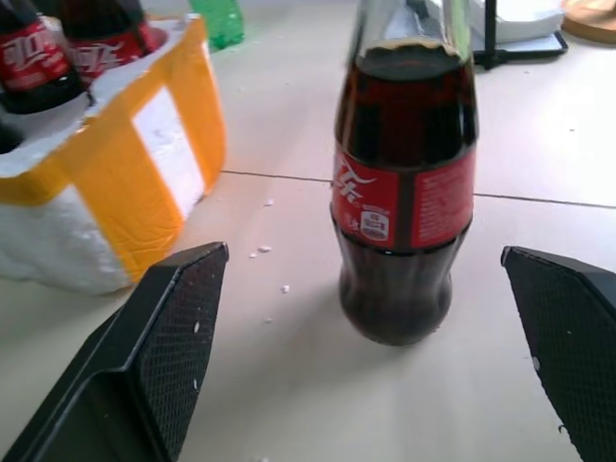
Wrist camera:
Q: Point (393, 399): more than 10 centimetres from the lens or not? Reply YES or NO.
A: YES.
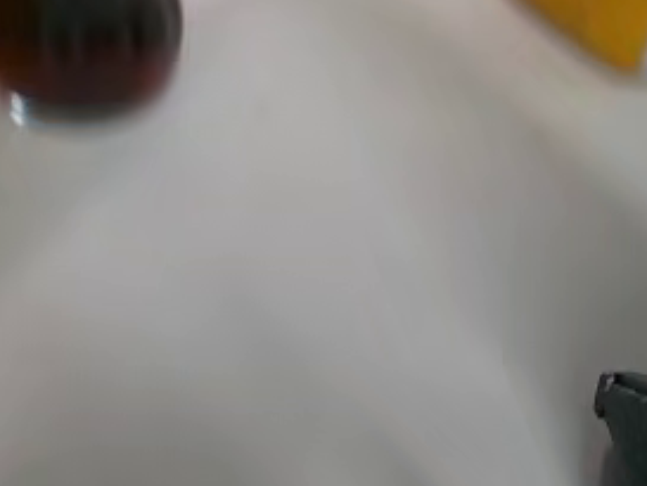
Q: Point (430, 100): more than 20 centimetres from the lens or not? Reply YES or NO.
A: YES.
